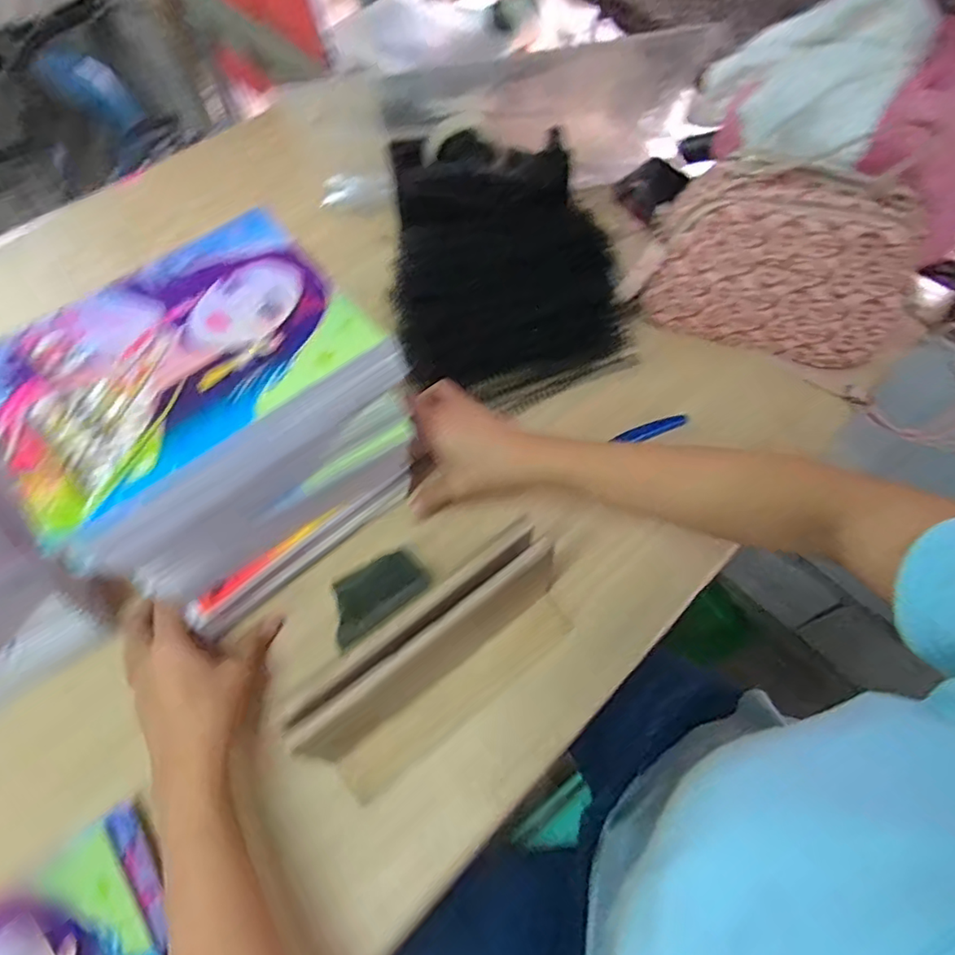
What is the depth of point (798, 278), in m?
0.473
